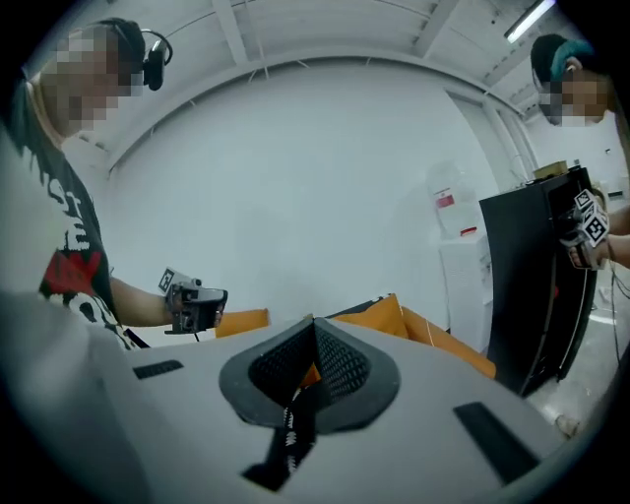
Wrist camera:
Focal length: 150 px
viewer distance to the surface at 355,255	33.3 inches.
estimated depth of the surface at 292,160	32.7 inches.
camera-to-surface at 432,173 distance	29.0 inches.
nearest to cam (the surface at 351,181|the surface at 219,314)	The surface at 219,314.
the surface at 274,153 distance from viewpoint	32.5 inches.
